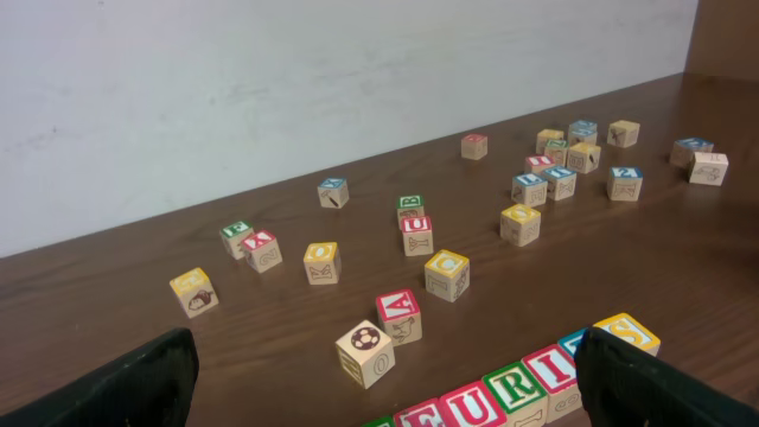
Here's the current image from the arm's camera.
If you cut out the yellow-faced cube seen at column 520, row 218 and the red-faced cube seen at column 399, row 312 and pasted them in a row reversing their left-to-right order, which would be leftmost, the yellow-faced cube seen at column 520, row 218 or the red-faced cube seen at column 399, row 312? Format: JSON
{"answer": "the yellow-faced cube"}

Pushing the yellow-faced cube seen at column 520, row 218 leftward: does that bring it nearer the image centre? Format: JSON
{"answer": "yes"}

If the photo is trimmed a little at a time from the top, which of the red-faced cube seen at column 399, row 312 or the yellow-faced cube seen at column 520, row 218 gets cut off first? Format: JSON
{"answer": "the yellow-faced cube"}

